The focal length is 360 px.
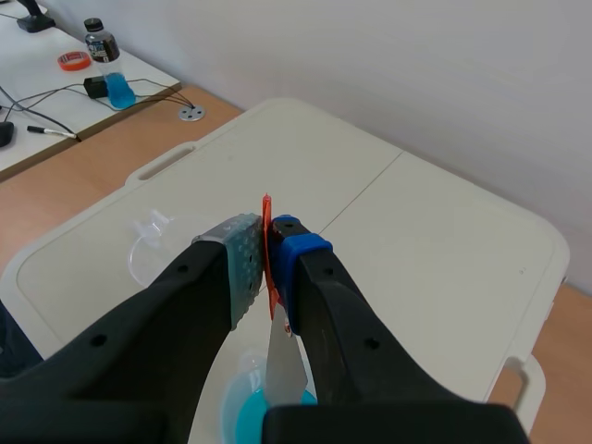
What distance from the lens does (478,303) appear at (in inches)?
16.56

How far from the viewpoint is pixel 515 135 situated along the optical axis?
0.581 metres

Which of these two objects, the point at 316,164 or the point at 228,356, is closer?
the point at 228,356

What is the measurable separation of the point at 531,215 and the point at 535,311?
0.153 meters

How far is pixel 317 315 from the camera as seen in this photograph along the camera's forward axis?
0.084 metres

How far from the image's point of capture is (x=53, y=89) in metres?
1.045

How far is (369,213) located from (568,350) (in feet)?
1.491

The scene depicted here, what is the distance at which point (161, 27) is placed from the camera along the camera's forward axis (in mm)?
1017

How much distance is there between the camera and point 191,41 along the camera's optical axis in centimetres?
97.0

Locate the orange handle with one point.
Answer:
[266,211]

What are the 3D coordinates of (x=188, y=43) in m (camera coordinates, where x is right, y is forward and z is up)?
(-0.311, 0.985, 0.487)

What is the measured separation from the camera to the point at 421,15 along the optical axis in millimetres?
560

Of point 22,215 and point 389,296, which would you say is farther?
point 22,215

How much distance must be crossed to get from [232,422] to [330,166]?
37.4 centimetres

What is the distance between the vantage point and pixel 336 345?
6.8 centimetres

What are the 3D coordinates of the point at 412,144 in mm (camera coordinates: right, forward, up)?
(222, 724, 151)

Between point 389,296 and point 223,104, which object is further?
point 223,104

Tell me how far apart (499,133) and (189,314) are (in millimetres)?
645
